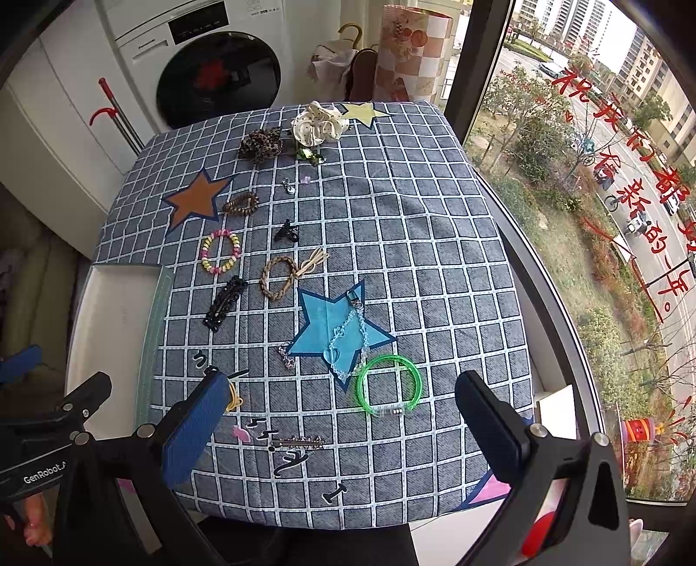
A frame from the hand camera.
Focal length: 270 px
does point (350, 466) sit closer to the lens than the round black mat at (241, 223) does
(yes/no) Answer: I can't tell, because I don't see any round black mat.
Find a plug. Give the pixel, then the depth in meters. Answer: I can't answer that: there isn't a plug in the photo.
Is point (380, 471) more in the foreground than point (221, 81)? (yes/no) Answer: Yes
